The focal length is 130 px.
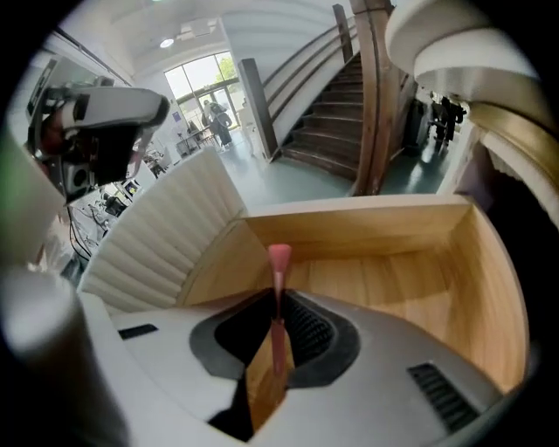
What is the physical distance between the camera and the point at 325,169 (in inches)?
50.32

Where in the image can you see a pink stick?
(279,263)

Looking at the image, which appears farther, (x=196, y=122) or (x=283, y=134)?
(x=196, y=122)

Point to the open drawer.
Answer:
(393, 279)

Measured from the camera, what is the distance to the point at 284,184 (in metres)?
1.36

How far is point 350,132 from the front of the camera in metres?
1.14

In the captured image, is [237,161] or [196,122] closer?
[237,161]

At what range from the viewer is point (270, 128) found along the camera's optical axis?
1504mm

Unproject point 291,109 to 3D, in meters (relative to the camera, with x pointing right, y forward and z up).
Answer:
(0.133, 1.476, 1.595)

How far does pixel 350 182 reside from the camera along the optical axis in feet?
3.66

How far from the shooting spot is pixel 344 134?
45.76 inches

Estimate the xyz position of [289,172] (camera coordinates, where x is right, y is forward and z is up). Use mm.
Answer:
(93, 1491, 618)

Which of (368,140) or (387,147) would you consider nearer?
(387,147)

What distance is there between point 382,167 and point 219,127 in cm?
409.9

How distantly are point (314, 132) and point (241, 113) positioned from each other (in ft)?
3.85

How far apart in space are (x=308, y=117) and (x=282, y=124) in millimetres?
369

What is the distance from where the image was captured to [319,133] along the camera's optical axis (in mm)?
1340

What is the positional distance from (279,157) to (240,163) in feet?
2.42

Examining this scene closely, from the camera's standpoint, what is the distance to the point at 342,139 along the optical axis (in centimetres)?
109.7
